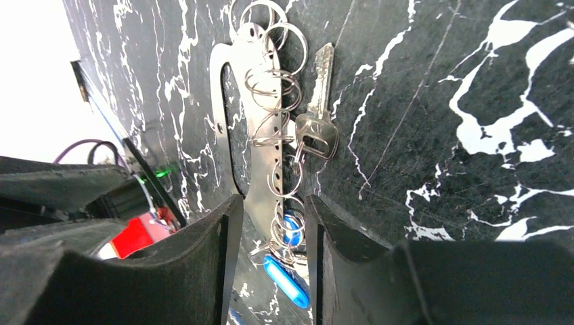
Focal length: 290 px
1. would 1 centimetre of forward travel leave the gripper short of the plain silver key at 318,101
Yes.
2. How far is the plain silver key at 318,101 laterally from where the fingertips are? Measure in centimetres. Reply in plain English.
Close to 2.2 centimetres to the right.
